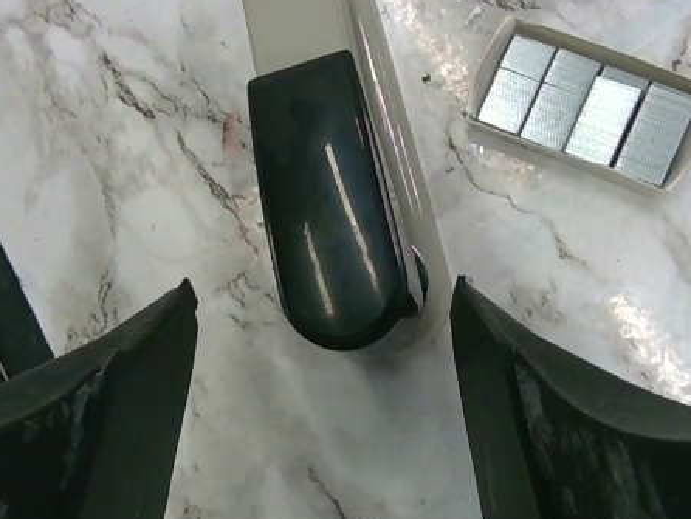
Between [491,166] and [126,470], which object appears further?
[491,166]

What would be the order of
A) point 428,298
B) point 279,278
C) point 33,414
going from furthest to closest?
1. point 428,298
2. point 279,278
3. point 33,414

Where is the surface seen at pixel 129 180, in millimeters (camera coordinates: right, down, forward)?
(-71, -26, 200)

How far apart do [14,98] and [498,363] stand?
0.634 ft

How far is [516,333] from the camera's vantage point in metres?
0.110

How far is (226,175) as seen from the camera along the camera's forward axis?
0.192 meters

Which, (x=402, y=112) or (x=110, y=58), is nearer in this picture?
(x=402, y=112)

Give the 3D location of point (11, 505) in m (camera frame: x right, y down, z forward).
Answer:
(-0.037, 0.027, 0.069)

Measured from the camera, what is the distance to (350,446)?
0.182 m

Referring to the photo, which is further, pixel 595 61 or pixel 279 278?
pixel 595 61

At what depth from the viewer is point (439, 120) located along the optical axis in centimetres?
17.7

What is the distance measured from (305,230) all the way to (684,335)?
0.355ft

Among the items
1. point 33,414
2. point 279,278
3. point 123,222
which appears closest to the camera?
point 33,414

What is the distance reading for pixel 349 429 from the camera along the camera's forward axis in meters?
0.182

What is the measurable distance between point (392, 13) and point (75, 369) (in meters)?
0.136

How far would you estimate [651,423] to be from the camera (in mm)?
69

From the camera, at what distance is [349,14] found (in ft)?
0.455

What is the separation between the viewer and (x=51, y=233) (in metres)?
0.206

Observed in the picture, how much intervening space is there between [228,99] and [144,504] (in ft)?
0.407

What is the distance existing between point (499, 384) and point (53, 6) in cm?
19.8

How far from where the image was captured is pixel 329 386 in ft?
0.603

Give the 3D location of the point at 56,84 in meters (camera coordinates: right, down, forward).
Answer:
(-0.100, -0.061, 0.207)

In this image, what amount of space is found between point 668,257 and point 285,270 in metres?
0.106
